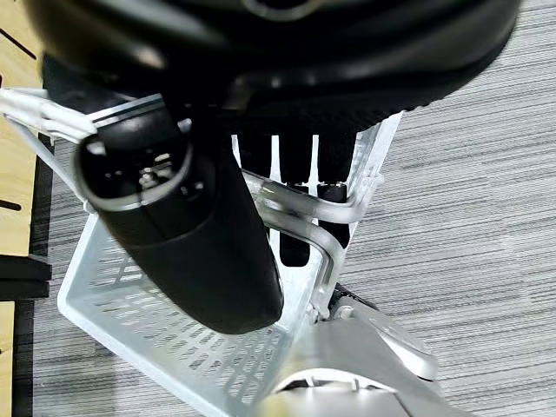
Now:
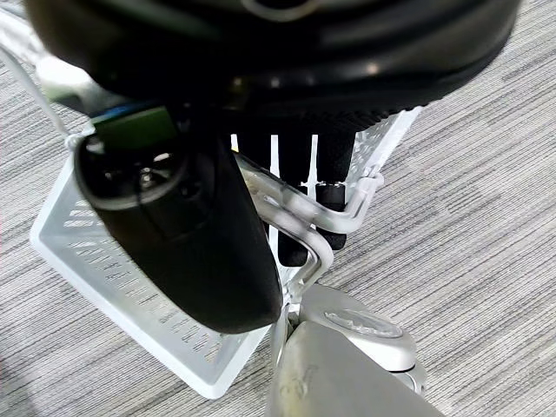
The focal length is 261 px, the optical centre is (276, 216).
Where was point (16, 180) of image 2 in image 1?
hidden
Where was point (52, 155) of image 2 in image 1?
hidden
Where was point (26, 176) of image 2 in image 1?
hidden
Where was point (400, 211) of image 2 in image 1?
[479, 282]
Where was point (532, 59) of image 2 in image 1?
out of view
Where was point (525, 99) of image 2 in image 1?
out of view
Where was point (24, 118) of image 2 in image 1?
hidden
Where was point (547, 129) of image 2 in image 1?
out of view
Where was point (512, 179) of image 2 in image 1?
out of view
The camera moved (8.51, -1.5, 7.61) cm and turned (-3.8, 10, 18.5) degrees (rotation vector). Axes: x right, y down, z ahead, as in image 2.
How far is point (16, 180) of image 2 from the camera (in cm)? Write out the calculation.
Match in image 1: hidden, so can't triangulate
Depth ≈ 58.1 cm
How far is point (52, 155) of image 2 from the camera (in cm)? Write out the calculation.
Match in image 1: hidden, so can't triangulate
Depth ≈ 59.0 cm
